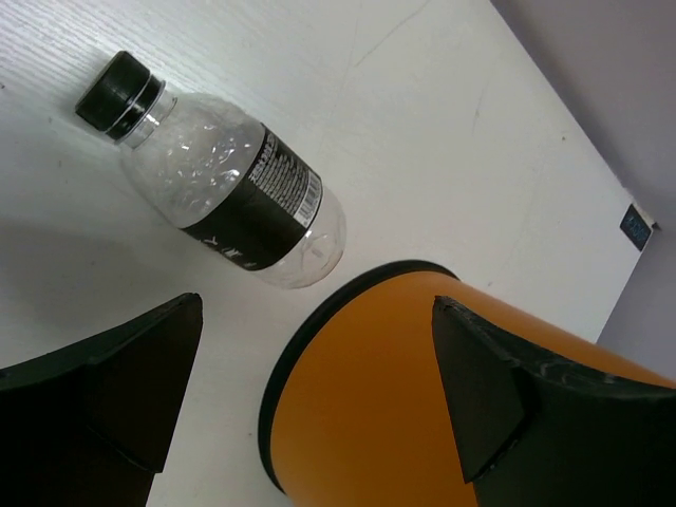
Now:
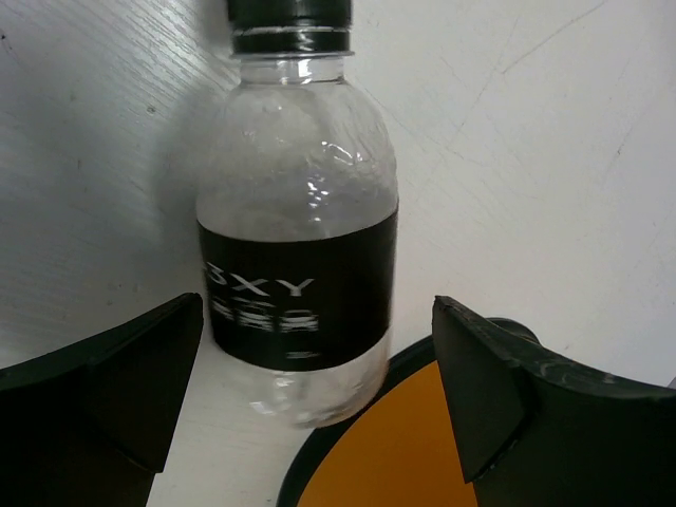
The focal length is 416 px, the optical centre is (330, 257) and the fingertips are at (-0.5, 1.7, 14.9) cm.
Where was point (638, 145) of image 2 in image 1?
[493, 106]
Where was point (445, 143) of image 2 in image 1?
[325, 122]
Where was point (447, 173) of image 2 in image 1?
[333, 144]
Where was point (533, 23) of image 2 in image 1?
[370, 28]
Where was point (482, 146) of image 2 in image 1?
[356, 121]
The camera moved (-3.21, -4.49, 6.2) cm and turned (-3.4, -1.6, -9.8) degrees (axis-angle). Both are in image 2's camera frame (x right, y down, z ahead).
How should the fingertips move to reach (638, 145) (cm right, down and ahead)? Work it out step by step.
Match in image 1: (493, 106)
Lens distortion: small
With the camera's turn undone = (493, 106) rotated by (3.4, 1.6, 9.8) degrees = (537, 108)
Parallax in x = 537 - 638 = -101 px
Pixels from centre = 537 - 330 = 207 px
Depth = (focal length · move right - pixels from centre · move ahead) / parallax = (416 · (-3.21) - 207 · 6.2) / (-101) = (-1335.36 - 1283.4) / (-101) = -2618.76 / (-101) = 25.9 cm
Right of the camera ≈ 19.5 cm
Down from the camera ≈ -7.1 cm
From the fingertips = (right, down, depth) - fingertips = (19.5, -7.1, 25.9) - (-0.5, 1.7, 14.9) = (20.0, -8.8, 11.0) cm
Between the fingers? no
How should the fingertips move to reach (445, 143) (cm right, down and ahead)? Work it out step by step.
Match in image 1: (325, 122)
Lens distortion: small
With the camera's turn undone = (325, 122) rotated by (3.4, 1.6, 9.8) degrees = (362, 96)
Parallax in x = 362 - 445 = -83 px
Pixels from centre = 362 - 330 = 32 px
Depth = (focal length · move right - pixels from centre · move ahead) / parallax = (416 · (-3.21) - 32 · 6.2) / (-83) = (-1335.36 - 198.4) / (-83) = -1533.76 / (-83) = 18.5 cm
Right of the camera = (x - centre x) · depth / focal length = (445 - 330) · 18.5 / 416 = 5.1 cm
Down from the camera = (y - centre y) · depth / focal length = (143 - 257) · 18.5 / 416 = -5.1 cm
From the fingertips = (right, down, depth) - fingertips = (5.1, -5.1, 18.5) - (-0.5, 1.7, 14.9) = (5.6, -6.8, 3.6) cm
Between the fingers? no
